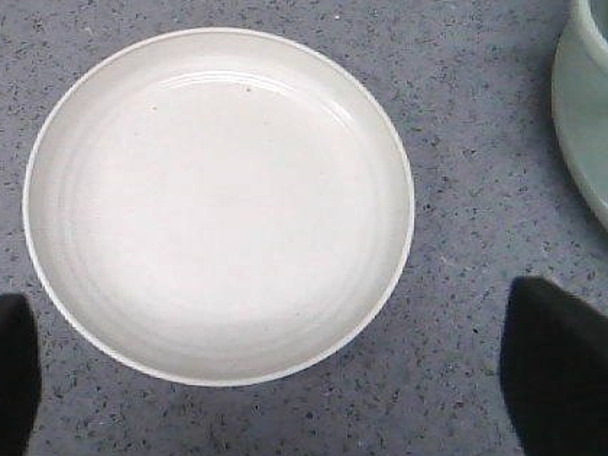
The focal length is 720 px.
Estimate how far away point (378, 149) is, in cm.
38.3
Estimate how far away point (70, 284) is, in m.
0.34
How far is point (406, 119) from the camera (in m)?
0.42
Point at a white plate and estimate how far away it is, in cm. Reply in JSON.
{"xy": [219, 187], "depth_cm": 37.8}
